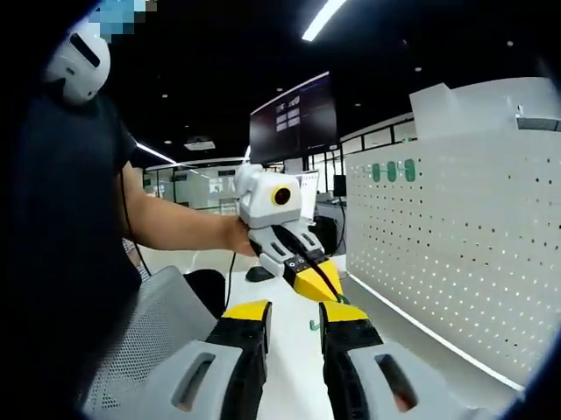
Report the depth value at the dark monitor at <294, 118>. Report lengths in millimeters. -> 746 millimeters
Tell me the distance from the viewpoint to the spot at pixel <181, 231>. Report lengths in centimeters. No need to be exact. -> 27 centimeters
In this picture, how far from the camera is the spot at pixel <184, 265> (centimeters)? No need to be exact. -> 255 centimeters
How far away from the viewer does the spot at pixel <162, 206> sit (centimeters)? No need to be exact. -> 27 centimeters
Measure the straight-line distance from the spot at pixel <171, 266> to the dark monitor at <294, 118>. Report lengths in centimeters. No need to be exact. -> 74 centimeters
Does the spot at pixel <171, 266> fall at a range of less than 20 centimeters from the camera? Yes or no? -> No
